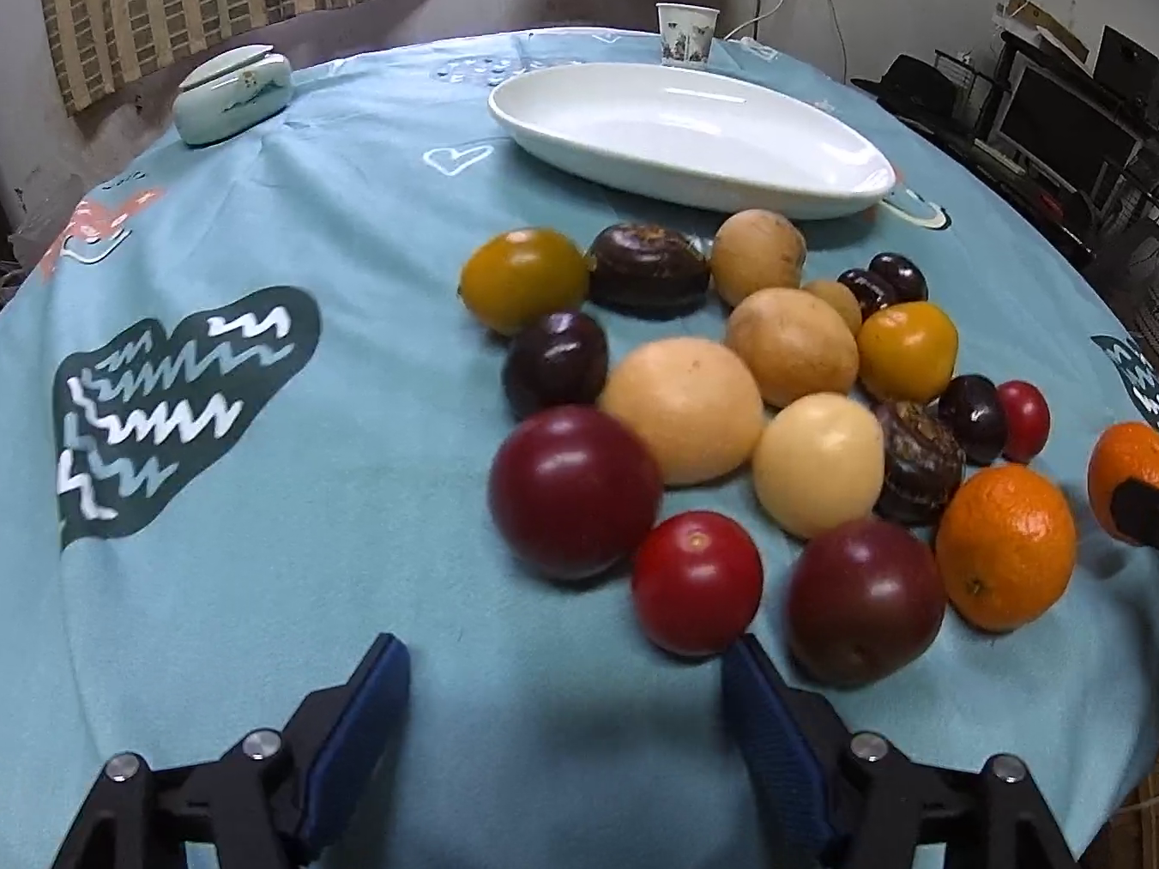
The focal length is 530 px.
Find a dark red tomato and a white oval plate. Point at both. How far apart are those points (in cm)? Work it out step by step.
Dark red tomato: pixel (695, 574), depth ≈ 10.1 cm
White oval plate: pixel (685, 136), depth ≈ 28.3 cm
Difference in the image plane ≈ 26.3 cm
Depth difference = 28.3 - 10.1 = 18.2 cm
Distance = sqrt(difference in the image plane^2 + depth difference^2) = sqrt(26.3^2 + 18.2^2) = 32.0 cm
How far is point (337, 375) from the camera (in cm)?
16.5
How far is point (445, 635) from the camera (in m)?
0.120
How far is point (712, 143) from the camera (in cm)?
28.0
